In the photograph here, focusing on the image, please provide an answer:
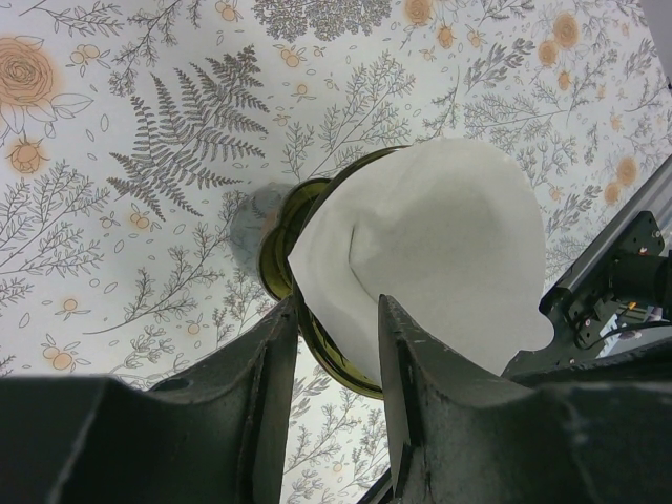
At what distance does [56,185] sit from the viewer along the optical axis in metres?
0.288

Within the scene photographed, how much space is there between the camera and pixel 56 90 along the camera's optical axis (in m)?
0.283

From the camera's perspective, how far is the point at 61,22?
0.281 m

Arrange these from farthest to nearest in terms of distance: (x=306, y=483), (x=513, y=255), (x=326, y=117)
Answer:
(x=306, y=483)
(x=326, y=117)
(x=513, y=255)

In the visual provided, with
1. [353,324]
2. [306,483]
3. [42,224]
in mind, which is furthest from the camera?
[306,483]

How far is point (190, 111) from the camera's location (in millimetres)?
319

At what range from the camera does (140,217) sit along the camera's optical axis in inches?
12.30

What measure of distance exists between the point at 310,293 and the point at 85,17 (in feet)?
0.925

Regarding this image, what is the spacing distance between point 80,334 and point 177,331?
6.8 cm

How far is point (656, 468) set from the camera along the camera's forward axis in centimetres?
2.9

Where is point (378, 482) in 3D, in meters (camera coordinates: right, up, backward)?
(0.038, -0.240, -0.427)

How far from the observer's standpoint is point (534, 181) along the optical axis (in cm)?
47.3

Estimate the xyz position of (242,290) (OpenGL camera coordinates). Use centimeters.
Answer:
(-8.5, -3.1, -34.9)

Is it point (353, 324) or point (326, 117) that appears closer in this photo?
point (353, 324)

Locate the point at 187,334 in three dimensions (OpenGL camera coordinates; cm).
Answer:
(-12.6, -6.6, -33.5)

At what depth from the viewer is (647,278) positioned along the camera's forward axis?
0.489m

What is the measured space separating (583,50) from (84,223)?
557 millimetres

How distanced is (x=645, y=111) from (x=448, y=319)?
1.845 feet

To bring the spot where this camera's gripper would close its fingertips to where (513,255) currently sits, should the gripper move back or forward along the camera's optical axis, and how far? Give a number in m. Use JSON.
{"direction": "forward", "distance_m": 0.025}

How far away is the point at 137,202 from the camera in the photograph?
0.310 metres

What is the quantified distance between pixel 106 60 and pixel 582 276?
0.548 metres

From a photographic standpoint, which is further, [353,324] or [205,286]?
[205,286]

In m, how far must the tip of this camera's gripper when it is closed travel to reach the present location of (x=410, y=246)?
0.041

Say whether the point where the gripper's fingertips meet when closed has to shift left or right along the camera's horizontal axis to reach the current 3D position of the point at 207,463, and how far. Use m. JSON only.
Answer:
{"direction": "left", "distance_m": 0.017}

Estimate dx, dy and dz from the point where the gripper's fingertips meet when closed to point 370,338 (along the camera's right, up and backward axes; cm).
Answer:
(1.2, -1.2, -0.3)

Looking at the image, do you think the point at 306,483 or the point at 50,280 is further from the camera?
the point at 306,483

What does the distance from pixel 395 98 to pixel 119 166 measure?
9.75 inches
